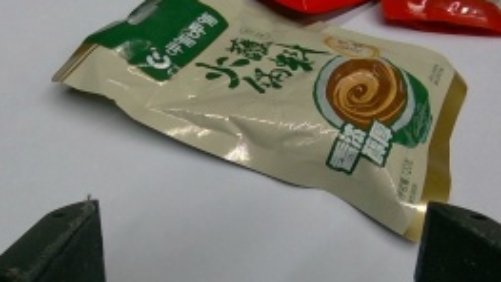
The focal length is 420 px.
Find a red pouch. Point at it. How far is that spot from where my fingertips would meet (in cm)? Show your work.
Where the fingertips would meet: at (260, 225), depth ≈ 11.4 cm
Red pouch: at (439, 0), depth ≈ 24.5 cm
Ahead = object depth − fingertip depth = 24.5 − 11.4 = 13.1 cm
Right of the fingertips ≈ 11.8 cm
Down from the fingertips ≈ -12.5 cm
Distance = √(ahead² + right² + down²) = √(13.1² + 11.8² + (-12.5)²) = 21.6 cm
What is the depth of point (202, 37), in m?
0.220
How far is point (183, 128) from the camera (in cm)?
18.0
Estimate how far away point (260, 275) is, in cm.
14.9
